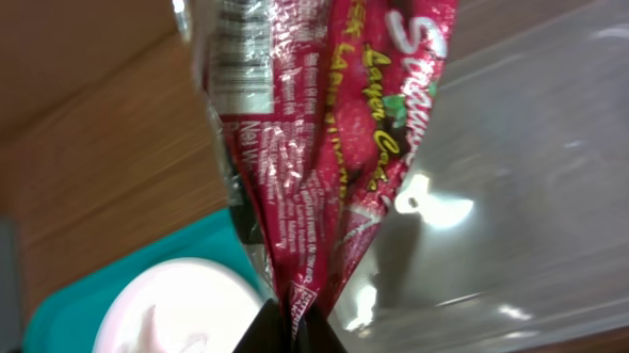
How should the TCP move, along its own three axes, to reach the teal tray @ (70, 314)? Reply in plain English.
Measured from the fingertips in the end effector's frame, the teal tray @ (70, 314) lies 23.7cm left, 20.4cm down and 20.8cm forward.
